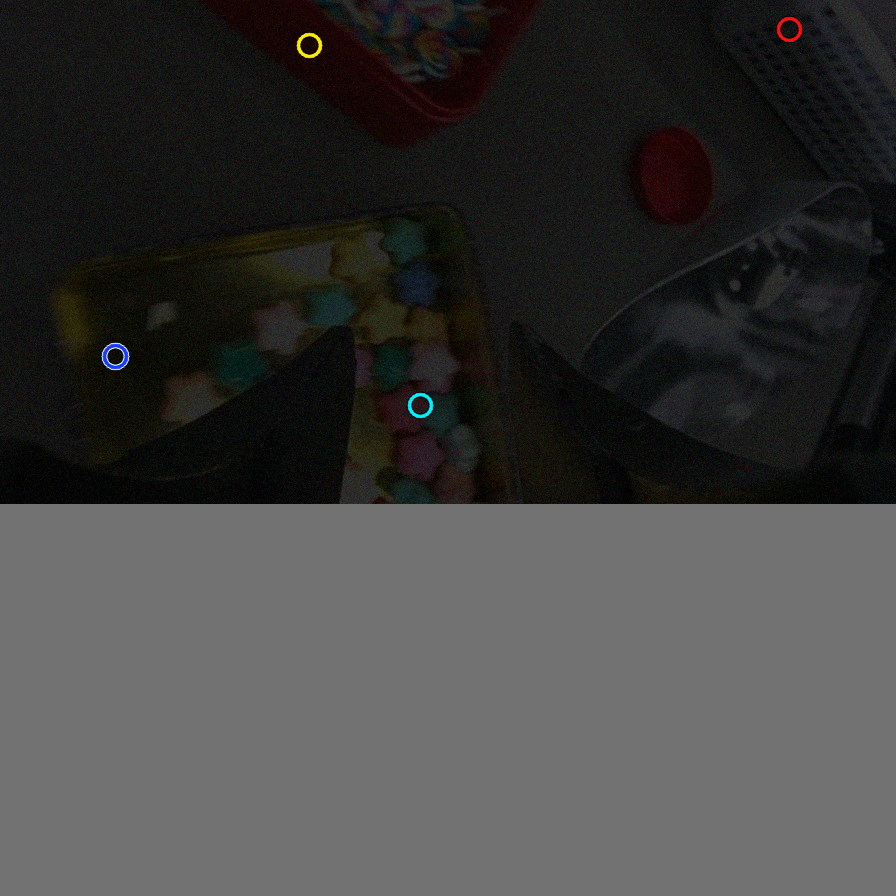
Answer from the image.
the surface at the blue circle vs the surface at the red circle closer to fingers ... The surface at the blue circle.
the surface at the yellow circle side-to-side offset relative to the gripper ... Left by 5 cm.
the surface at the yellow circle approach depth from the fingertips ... 17 cm.
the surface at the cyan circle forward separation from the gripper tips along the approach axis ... 6 cm.
